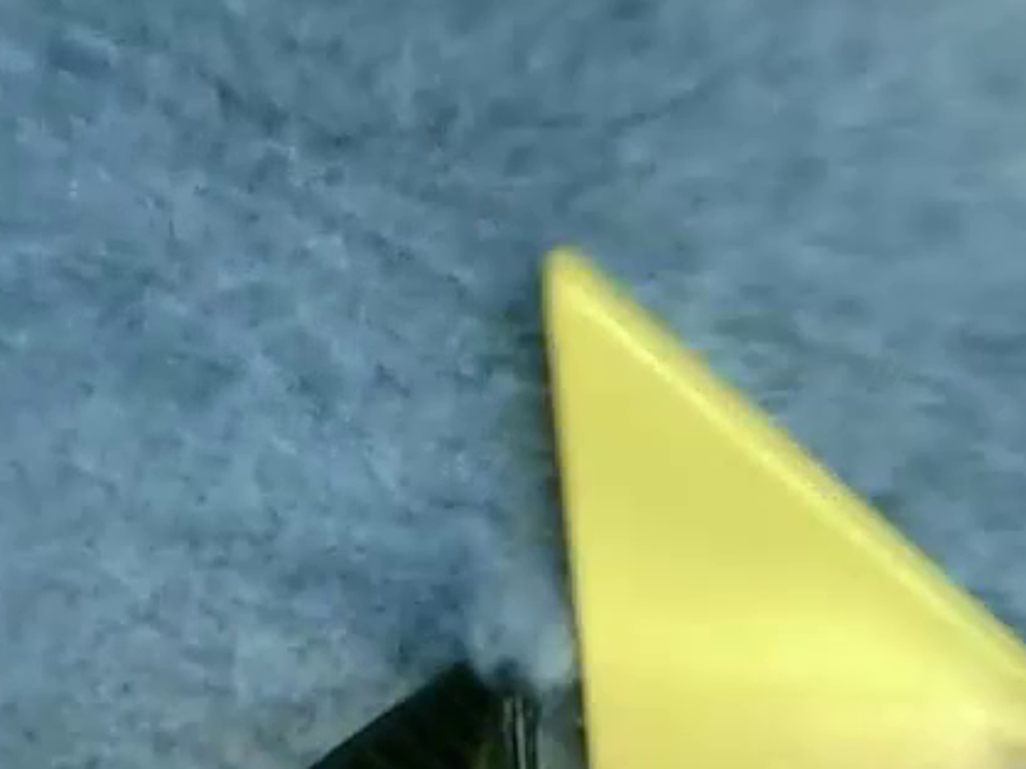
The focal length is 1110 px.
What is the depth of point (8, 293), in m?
0.097
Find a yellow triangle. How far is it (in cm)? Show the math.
Location: (806, 703)
Edge pixels: (581, 649), (986, 613)
Size in the image = sqrt((986 - 581)^2 + (649 - 613)^2) = 407 px
Real size ≈ 3.9 cm
Depth = focal length * real size / size in the image = 1110 * 3.9 / 407 = 10.6 cm
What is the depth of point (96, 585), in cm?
11.0
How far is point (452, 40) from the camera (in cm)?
8.7
